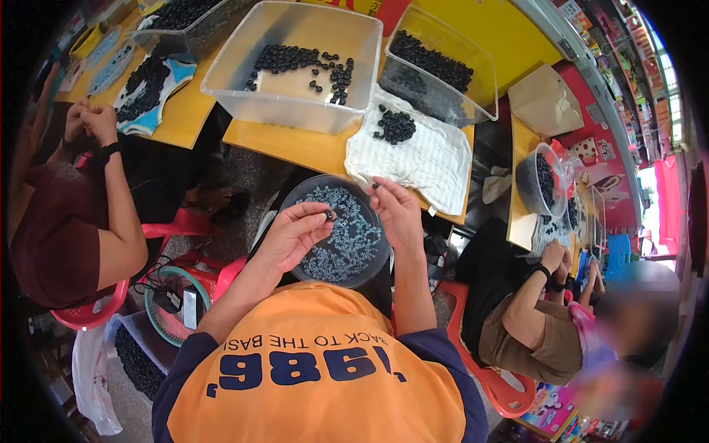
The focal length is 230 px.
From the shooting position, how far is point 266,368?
19.2 cm

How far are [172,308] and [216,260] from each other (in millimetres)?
343

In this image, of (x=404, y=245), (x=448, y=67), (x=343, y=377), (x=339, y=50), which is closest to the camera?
(x=343, y=377)

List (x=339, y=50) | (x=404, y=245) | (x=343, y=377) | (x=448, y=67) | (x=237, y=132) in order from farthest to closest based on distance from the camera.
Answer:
1. (x=448, y=67)
2. (x=339, y=50)
3. (x=237, y=132)
4. (x=404, y=245)
5. (x=343, y=377)

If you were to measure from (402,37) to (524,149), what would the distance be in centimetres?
53.8

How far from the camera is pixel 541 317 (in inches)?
16.12

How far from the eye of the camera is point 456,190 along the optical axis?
53.9 cm

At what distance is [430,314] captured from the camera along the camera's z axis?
40.5cm

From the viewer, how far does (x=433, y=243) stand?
0.784 m

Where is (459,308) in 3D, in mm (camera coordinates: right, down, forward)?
(380, 341, 757)

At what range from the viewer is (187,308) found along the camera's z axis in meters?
0.478

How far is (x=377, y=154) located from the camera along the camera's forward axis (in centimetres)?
48.4

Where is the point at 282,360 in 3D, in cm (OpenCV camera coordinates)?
(-8.6, 16.0, 21.1)

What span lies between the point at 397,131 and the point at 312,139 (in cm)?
19.0

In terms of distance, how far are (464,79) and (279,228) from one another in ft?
2.227

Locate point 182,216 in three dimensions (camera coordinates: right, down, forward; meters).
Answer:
(-0.523, -0.008, 0.524)

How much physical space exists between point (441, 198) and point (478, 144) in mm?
881

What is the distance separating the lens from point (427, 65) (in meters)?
0.544

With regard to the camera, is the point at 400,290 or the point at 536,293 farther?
the point at 536,293

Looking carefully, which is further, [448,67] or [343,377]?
[448,67]

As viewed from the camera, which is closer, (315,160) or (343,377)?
(343,377)

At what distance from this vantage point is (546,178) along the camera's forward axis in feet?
1.826

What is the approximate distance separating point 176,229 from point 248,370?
532 mm
